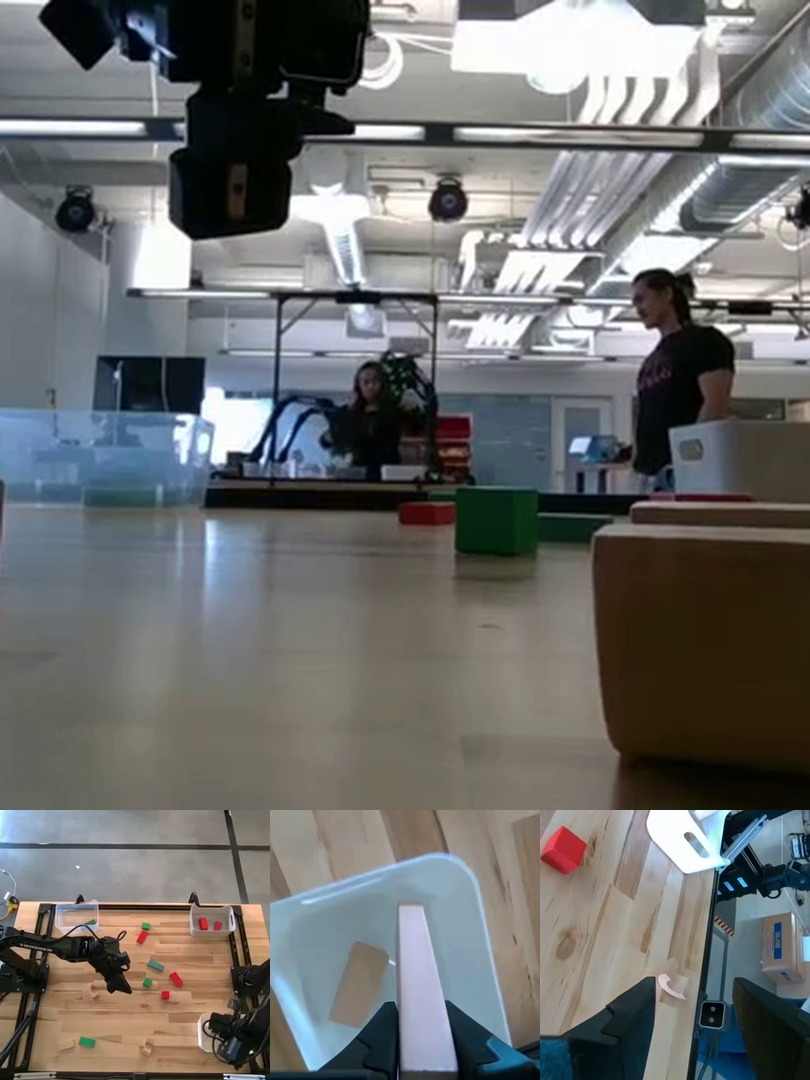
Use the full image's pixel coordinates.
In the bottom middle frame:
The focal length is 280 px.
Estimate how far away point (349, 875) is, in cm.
22.7
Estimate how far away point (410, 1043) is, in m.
0.07
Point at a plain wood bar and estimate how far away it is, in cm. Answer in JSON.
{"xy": [414, 982], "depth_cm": 9.7}
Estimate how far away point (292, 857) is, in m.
0.22
